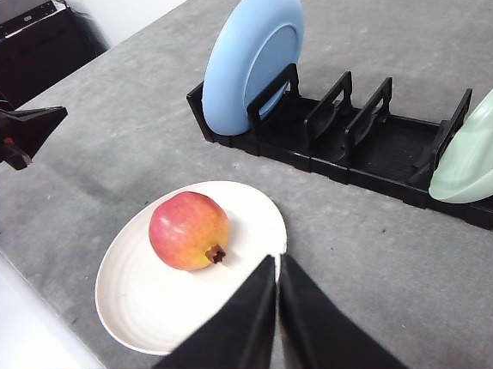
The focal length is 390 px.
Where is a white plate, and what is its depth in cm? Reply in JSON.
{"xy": [151, 304], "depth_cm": 39.0}
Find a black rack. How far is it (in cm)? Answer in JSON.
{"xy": [380, 151], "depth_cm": 46.8}
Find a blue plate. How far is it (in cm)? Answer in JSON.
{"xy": [260, 39], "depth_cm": 42.3}
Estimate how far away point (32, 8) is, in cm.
148.7
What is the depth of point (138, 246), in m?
0.439
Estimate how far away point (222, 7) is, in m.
0.924
